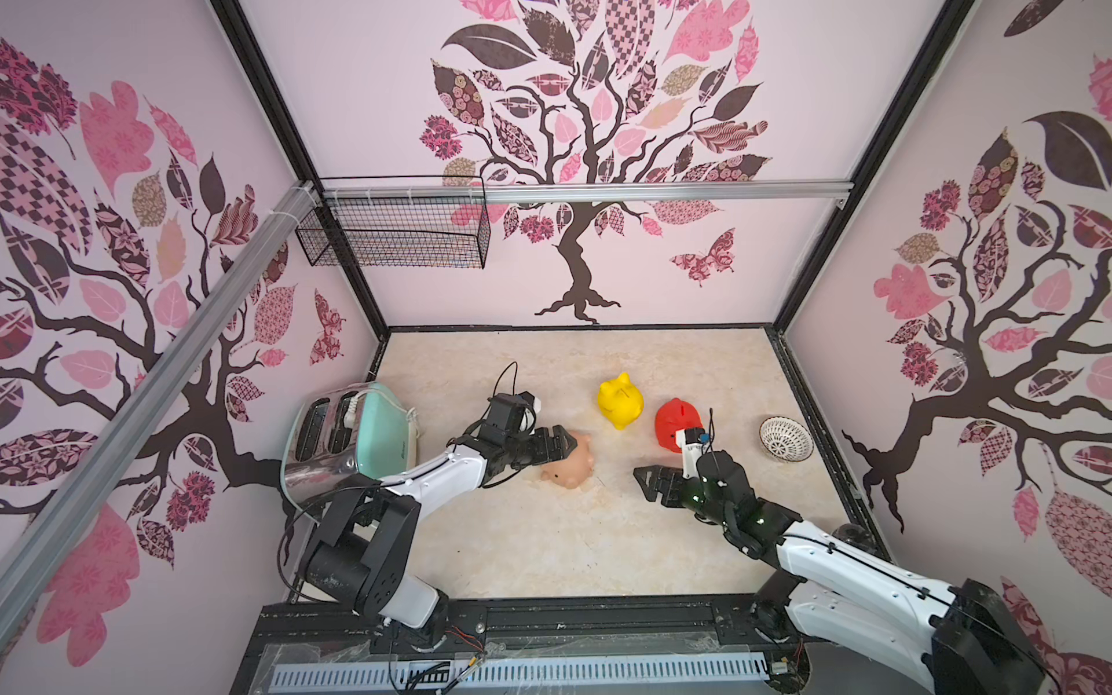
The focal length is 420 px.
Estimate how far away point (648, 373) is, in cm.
113.6
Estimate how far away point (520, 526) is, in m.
0.874
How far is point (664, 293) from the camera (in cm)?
121.3
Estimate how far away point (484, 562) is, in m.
0.831
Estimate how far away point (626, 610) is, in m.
0.783
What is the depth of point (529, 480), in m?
0.933
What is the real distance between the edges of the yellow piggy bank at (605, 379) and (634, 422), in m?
0.119
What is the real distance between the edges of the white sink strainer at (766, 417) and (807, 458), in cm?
12.2
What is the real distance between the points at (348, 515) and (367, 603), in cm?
9.2
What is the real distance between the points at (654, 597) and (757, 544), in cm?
27.7
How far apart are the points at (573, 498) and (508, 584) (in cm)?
20.8
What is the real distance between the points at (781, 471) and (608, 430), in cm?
39.6
